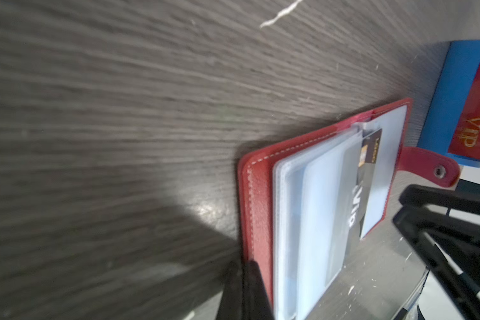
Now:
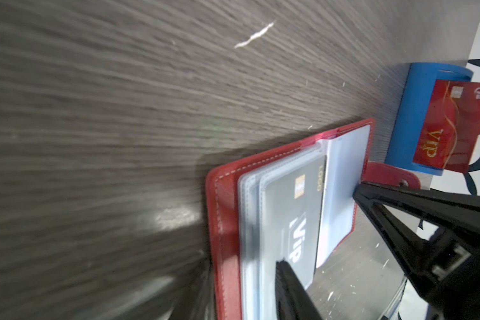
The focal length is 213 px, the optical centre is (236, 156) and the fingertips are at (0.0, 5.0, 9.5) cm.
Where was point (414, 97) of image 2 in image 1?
[453, 79]
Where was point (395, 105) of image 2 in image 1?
[430, 90]
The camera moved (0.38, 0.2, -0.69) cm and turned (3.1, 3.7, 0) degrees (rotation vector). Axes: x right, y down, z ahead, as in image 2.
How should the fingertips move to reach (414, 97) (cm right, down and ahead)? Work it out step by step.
In image 1: (453, 79)
Lens distortion: small
Without the rotation = (453, 79) rotated by (-3.1, -3.7, 0) degrees = (423, 96)
Disparity in x = 423 - 414 = 9 px, too small to triangulate
Depth ≈ 22.0 cm
Right of the camera ≈ 18.4 cm
Down from the camera ≈ -5.8 cm
From the fingertips = (right, down, depth) - fingertips = (18.4, -5.8, 22.0) - (0.0, 5.0, 9.5) = (18.4, -10.8, 12.5) cm
Would the fingertips close on that exact spot? no
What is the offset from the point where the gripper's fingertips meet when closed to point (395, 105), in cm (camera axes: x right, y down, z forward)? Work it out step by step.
In image 1: (430, 90)
Lens distortion: small
Without the rotation = (430, 90) rotated by (-3.1, -3.7, 0) degrees = (404, 106)
Disparity in x = 404 - 395 = 9 px, too small to triangulate
Depth ≈ 21.7 cm
Right of the camera ≈ 16.2 cm
Down from the camera ≈ -4.9 cm
From the fingertips = (right, down, depth) - fingertips = (16.2, -4.9, 21.7) - (0.0, 5.0, 9.5) = (16.2, -9.9, 12.2) cm
Would the fingertips close on that exact spot? no
